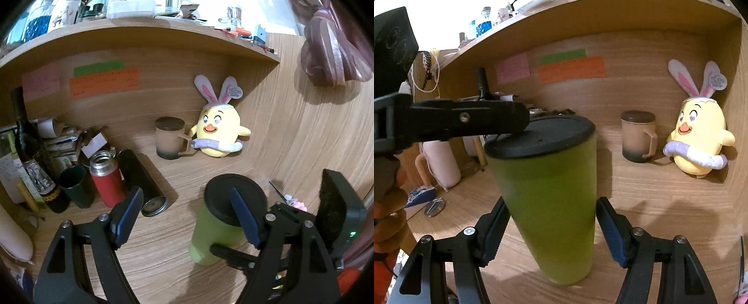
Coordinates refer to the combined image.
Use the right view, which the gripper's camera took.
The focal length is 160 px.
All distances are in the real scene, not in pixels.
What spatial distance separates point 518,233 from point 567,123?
0.710 feet

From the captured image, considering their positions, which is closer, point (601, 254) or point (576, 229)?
point (576, 229)

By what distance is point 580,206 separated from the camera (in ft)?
0.280

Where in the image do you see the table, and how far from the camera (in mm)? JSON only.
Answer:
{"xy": [658, 196], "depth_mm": 257}

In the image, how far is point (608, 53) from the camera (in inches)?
14.13

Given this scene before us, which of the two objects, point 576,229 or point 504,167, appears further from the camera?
point 576,229

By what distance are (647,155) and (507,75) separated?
518 mm

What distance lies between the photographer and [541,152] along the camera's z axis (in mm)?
65

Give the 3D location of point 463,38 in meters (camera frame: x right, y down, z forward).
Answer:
(-0.271, -0.336, 0.303)

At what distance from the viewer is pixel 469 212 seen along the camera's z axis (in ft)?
0.925

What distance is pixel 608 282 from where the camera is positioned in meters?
0.136

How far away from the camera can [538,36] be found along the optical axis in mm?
314

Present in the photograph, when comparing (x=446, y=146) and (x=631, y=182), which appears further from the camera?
(x=446, y=146)

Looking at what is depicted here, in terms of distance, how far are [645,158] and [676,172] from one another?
9.1 cm

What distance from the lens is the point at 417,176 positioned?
0.337 metres

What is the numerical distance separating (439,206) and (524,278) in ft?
0.996

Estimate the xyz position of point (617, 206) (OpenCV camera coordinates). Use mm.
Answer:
(102, 95, 258)

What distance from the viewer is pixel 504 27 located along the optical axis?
0.220 meters
